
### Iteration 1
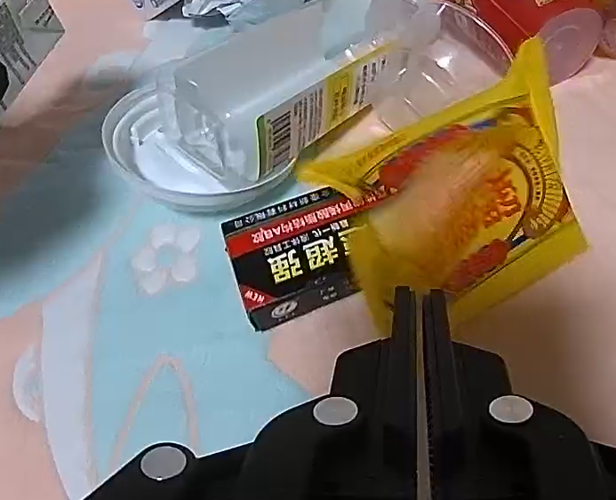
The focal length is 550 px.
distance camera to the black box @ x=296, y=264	8.0 inches
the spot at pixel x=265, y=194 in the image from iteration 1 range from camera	10.1 inches
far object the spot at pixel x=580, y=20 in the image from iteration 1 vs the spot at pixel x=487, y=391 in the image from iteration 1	The spot at pixel x=580, y=20 in the image from iteration 1

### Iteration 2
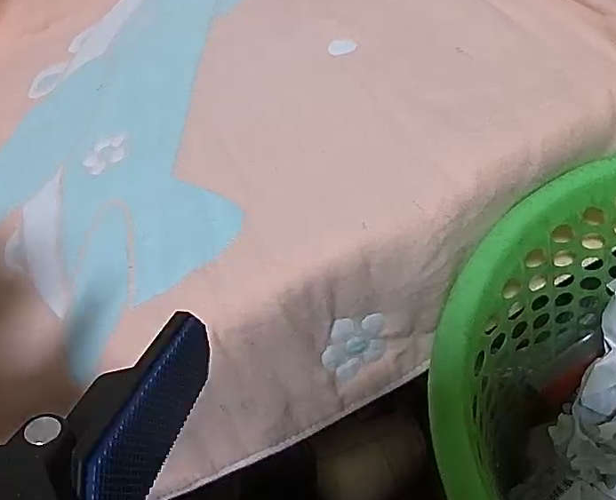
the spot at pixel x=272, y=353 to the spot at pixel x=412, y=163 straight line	4.4 inches
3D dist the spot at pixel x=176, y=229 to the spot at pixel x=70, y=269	2.6 inches
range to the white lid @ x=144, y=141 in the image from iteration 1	9.8 inches
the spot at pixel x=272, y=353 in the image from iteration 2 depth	9.9 inches
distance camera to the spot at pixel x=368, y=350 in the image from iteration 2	10.9 inches
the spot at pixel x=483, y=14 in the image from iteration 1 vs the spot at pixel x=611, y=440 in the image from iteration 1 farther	The spot at pixel x=483, y=14 in the image from iteration 1
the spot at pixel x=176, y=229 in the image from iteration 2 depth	10.7 inches
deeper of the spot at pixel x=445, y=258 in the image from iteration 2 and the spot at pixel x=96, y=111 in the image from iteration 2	The spot at pixel x=96, y=111 in the image from iteration 2
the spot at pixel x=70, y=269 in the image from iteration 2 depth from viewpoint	10.8 inches
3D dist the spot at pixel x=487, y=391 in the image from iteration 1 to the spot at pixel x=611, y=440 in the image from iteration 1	4.2 inches
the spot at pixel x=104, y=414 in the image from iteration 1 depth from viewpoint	8.0 inches
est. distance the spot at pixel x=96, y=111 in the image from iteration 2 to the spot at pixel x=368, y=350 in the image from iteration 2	10.3 inches
